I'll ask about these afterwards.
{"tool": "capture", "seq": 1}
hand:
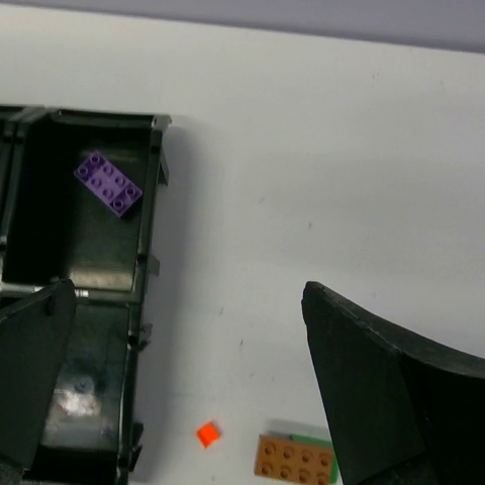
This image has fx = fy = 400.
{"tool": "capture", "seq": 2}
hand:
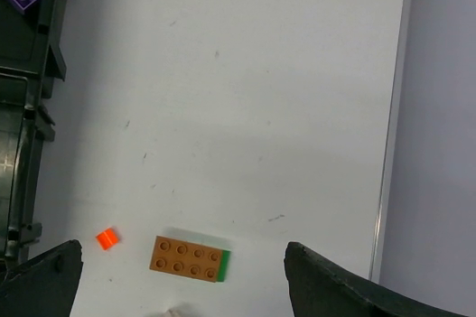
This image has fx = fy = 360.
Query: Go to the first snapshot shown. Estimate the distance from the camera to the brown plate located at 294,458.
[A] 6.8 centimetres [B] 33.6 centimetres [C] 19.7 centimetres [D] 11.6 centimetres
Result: B
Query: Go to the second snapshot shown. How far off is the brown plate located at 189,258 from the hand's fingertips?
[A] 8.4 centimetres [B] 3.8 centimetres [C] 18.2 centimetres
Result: C
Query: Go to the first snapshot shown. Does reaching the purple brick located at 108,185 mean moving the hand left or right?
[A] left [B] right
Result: A
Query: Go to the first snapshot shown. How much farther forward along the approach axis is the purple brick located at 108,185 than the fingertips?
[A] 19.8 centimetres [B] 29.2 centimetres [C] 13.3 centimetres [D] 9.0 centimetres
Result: A
